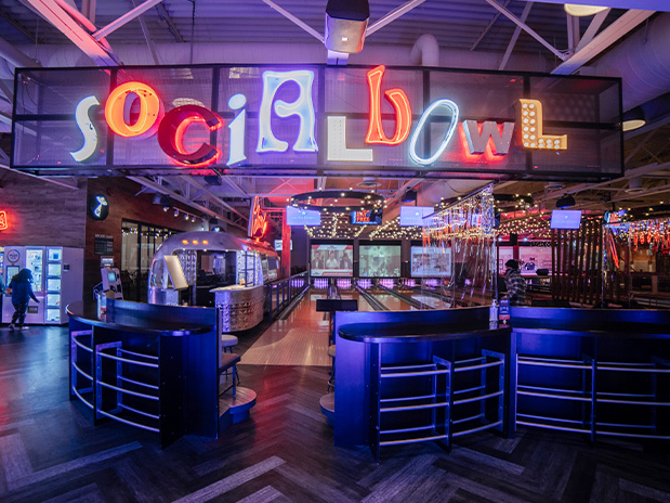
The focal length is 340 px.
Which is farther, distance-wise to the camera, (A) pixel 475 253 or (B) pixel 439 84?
(A) pixel 475 253

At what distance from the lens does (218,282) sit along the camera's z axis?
1093cm

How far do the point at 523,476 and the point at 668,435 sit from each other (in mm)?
1796

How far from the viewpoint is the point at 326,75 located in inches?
154

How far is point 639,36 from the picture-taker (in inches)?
136

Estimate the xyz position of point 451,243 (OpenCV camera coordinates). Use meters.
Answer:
(2.70, -0.19, 7.83)

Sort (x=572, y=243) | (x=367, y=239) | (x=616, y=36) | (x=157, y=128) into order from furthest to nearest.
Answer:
1. (x=367, y=239)
2. (x=572, y=243)
3. (x=157, y=128)
4. (x=616, y=36)

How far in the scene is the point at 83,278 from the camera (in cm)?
924

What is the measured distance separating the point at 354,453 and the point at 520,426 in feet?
6.31

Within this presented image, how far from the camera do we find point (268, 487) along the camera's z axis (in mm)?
2682

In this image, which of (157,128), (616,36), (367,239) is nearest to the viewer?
(616,36)

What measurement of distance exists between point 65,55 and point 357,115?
3.88 metres

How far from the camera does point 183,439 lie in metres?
3.40

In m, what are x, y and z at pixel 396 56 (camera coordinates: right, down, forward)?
(0.81, -2.55, 4.46)

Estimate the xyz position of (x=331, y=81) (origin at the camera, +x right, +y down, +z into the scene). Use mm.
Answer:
(-37, -1945, 3909)

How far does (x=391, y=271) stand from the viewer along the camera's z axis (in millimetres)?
22295

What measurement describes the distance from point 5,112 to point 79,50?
2525 millimetres

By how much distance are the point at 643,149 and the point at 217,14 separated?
950cm

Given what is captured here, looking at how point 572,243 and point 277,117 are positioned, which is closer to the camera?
point 277,117

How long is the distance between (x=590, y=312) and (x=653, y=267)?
16.8 m

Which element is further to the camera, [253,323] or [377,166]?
[253,323]

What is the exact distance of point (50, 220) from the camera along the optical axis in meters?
9.44

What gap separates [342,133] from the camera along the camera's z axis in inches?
150
